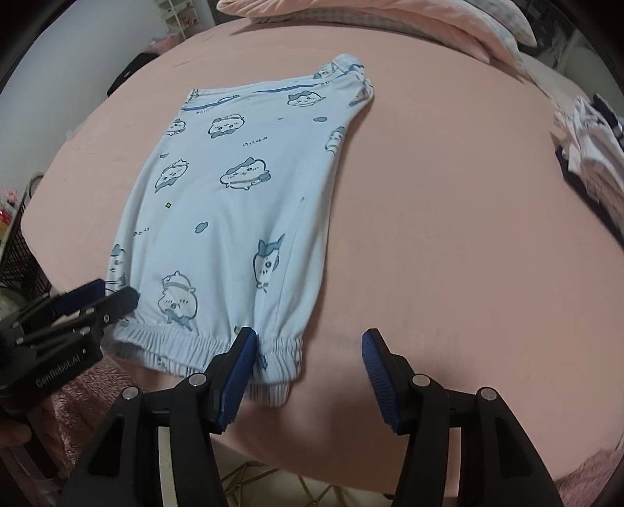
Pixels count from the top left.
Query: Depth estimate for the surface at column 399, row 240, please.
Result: 0.170m
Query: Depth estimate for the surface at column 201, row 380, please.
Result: 0.074m
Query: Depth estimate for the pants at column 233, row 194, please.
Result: 0.165m
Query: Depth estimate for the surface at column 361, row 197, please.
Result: 0.187m
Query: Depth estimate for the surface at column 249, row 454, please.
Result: 0.125m
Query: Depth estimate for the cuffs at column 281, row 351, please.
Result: 0.127m
